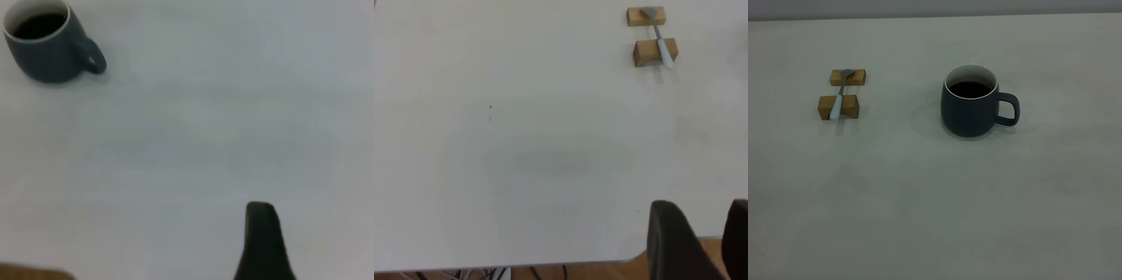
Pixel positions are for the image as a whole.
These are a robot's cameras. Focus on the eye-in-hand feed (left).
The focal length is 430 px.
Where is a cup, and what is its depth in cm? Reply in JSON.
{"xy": [47, 49], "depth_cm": 51.1}
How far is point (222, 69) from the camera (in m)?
0.581
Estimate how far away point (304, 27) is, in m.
0.620
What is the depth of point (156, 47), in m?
0.601
